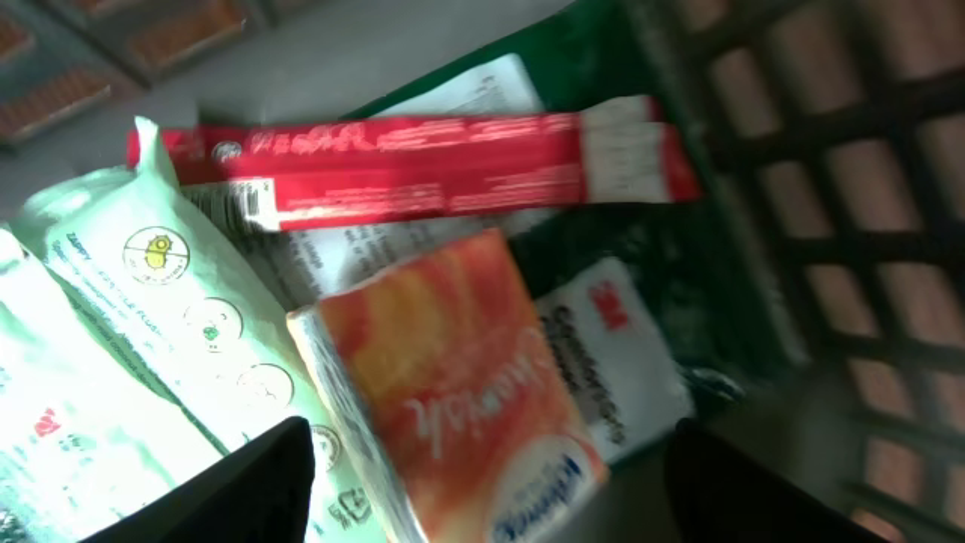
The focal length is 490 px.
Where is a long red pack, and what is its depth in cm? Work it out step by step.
Position in the image: (422, 159)
Edge pixels: (428, 116), (434, 216)
Size in pixels = sqrt((434 - 428)^2 + (216 - 116)^2) = 100 px
Physical size ≈ 2.8 cm
Distance from the camera = focal length * physical size / size in pixels = 490 * 2.8 / 100 = 13.7 cm
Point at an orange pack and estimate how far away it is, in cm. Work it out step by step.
Position in the image: (451, 376)
Edge pixels: (350, 455), (554, 364)
Size in pixels = sqrt((554 - 350)^2 + (455 - 364)^2) = 223 px
Physical size ≈ 5.1 cm
Distance from the camera = focal length * physical size / size in pixels = 490 * 5.1 / 223 = 11.2 cm
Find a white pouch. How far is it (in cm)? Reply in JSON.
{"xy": [226, 325], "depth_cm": 11.1}
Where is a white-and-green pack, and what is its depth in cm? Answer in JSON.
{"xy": [136, 332], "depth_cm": 10.9}
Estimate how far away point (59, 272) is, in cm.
10.3
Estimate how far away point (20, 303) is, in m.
0.103
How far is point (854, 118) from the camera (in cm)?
12.0
